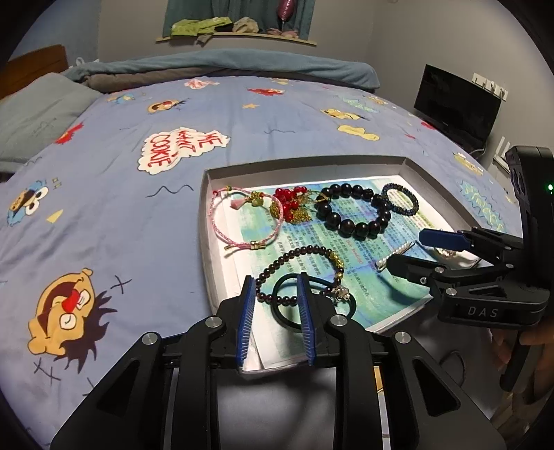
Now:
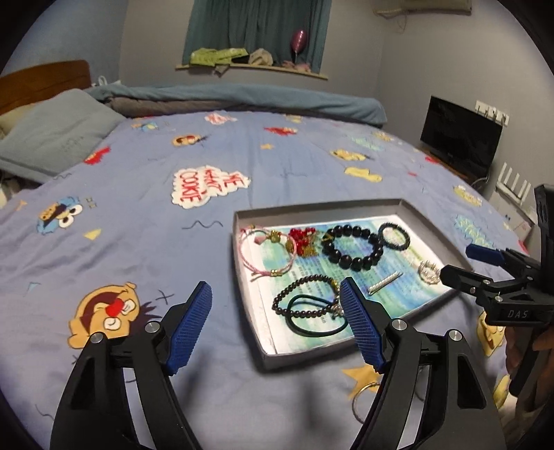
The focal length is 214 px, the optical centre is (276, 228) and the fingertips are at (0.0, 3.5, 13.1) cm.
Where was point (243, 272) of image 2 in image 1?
[214, 246]
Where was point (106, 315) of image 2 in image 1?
[62, 311]
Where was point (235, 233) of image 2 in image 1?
[206, 198]
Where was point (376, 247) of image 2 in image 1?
[381, 210]
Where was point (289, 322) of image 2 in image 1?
[276, 313]
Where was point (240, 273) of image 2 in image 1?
[209, 249]
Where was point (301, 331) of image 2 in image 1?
[291, 325]
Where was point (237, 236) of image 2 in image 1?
[207, 201]
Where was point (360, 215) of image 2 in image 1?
[359, 173]
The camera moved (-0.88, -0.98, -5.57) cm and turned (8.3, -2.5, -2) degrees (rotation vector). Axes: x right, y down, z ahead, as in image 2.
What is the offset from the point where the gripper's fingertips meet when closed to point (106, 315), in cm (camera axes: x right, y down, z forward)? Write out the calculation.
In image 1: (62, 311)
Lens distortion: too large to triangulate
Depth by eye ≈ 15.5 cm
Right of the camera ≈ -17.8 cm
Down from the camera ≈ 9.0 cm
From the fingertips = (right, down, depth) - fingertips = (-17.8, 9.0, 15.5) - (0.0, 3.5, 13.1) = (-17.8, 5.5, 2.4) cm
Is that point where the fingertips would close? no
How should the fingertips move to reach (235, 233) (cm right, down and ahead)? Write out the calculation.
In image 1: (206, 198)
Lens distortion: too large to triangulate
Depth by eye ≈ 25.0 cm
Right of the camera = (x - centre x) × depth / focal length = (235 - 276) × 25.0 / 214 = -4.8 cm
Down from the camera = (y - centre y) × depth / focal length = (233 - 228) × 25.0 / 214 = 0.6 cm
From the fingertips = (right, down, depth) - fingertips = (-4.8, 0.6, 25.0) - (0.0, 3.5, 13.1) = (-4.8, -2.9, 11.9) cm
Is that point where the fingertips would close? no
